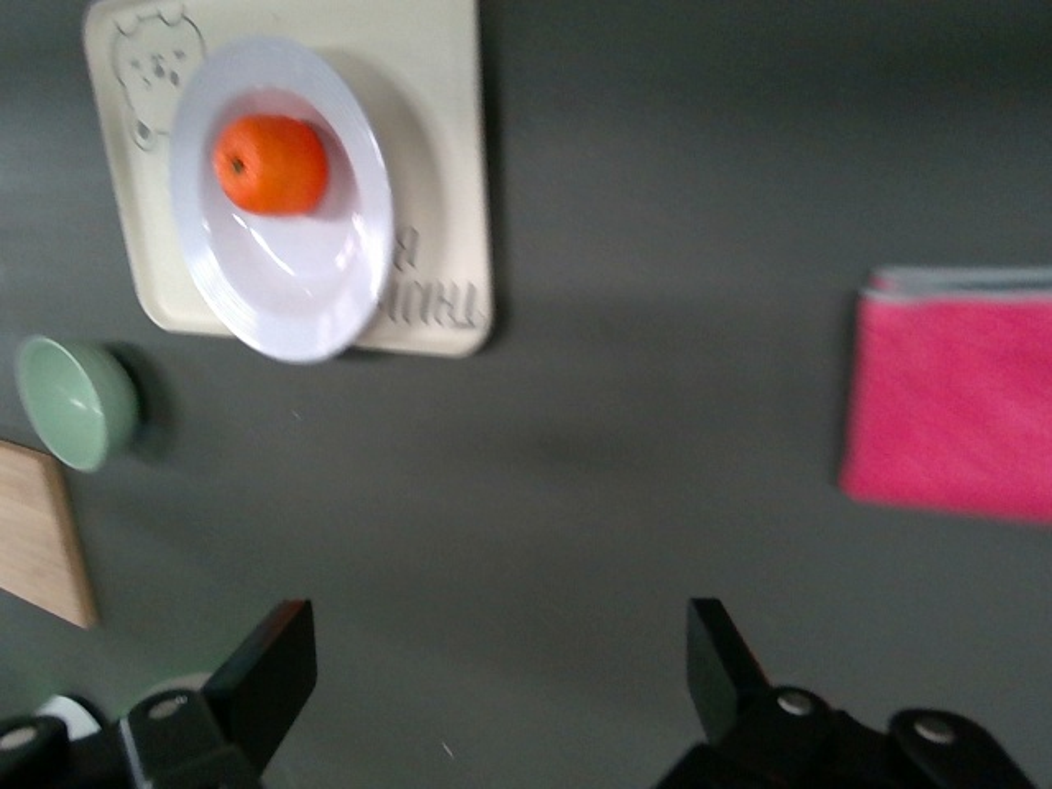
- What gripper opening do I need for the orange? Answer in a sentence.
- The span of the orange from edge to edge is 0.075 m.
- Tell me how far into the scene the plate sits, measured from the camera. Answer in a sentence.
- The camera sees the plate at a depth of 0.492 m.
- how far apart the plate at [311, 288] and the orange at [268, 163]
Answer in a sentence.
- Going straight from the plate to the orange covers 0.103 m.
